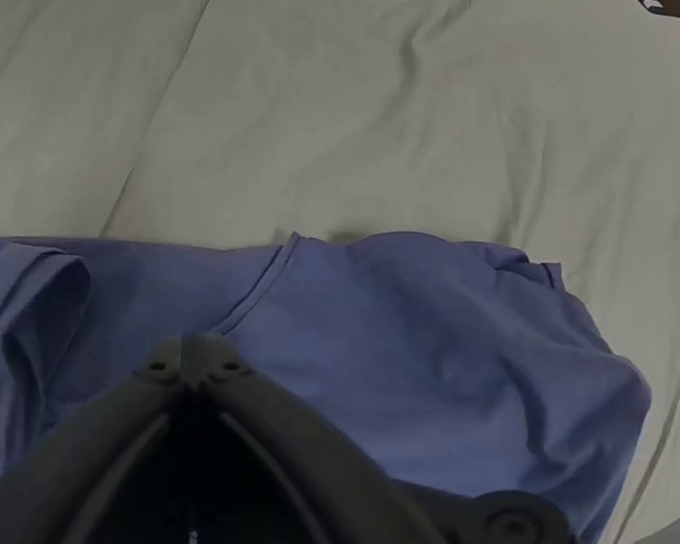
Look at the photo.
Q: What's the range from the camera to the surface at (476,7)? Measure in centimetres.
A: Somewhere near 34.9cm.
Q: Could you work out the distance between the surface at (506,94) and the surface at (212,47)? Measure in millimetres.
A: I get 213mm.
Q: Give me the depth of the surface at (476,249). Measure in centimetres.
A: Maybe 21.4cm.
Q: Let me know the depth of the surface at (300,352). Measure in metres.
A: 0.191m, roughly.
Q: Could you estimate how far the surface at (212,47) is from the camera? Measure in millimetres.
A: It's roughly 286mm from the lens.
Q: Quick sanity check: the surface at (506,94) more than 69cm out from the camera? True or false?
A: false
